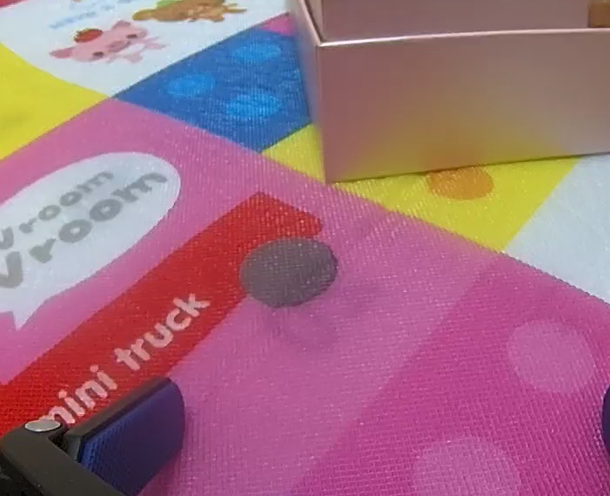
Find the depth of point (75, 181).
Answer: 234 mm.
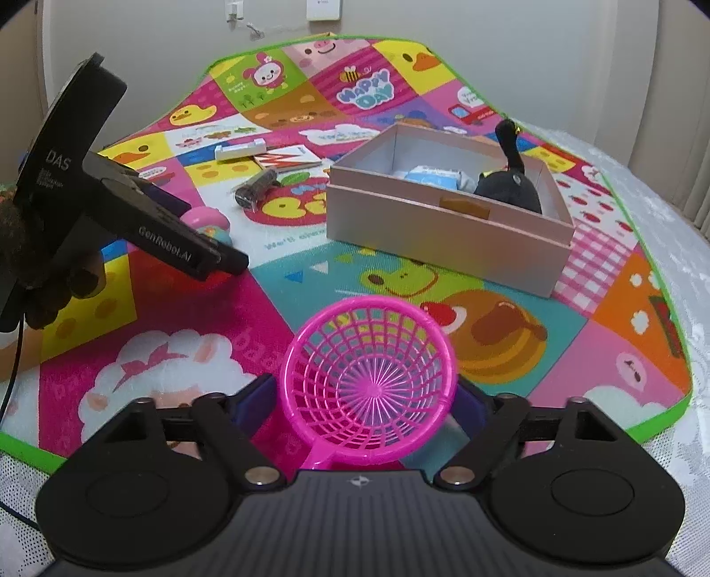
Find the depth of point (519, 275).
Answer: 236 mm.
